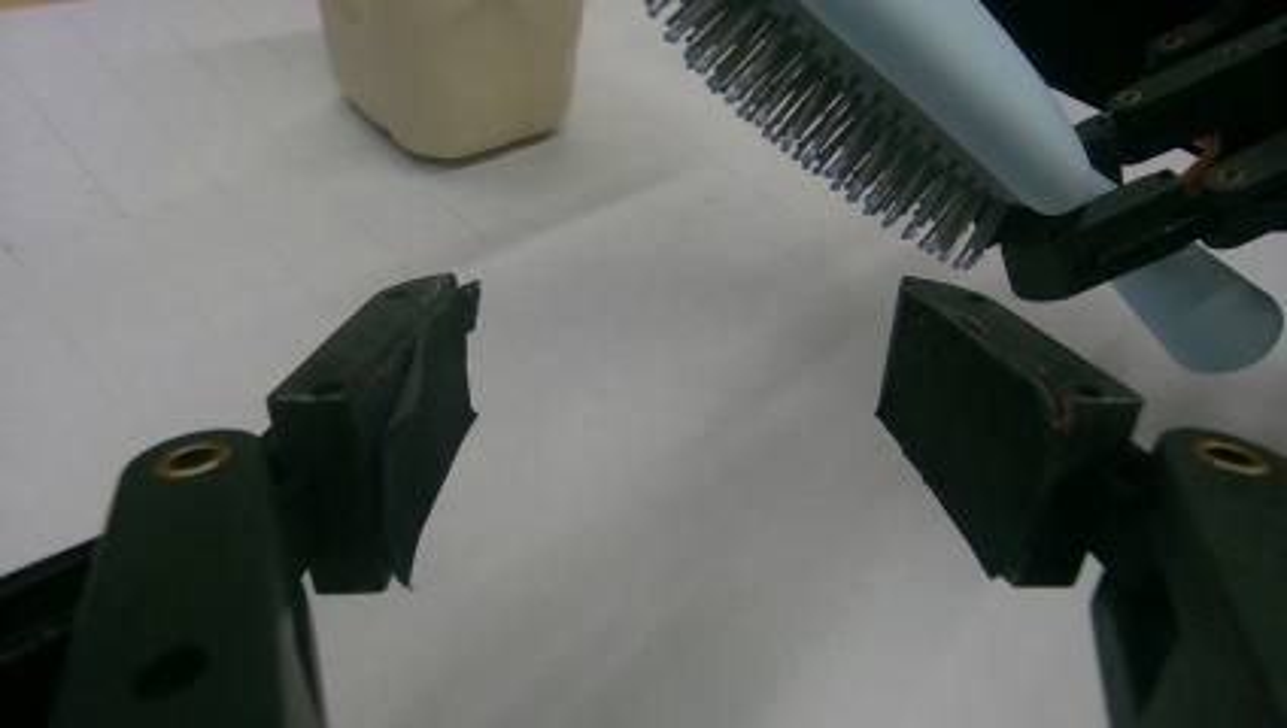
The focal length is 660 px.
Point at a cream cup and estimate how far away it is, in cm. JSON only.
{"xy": [453, 68], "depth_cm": 22.7}
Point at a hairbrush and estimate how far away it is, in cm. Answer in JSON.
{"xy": [915, 104], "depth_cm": 13.1}
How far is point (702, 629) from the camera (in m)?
0.163
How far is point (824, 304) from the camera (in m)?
0.253
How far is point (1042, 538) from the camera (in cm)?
7.8
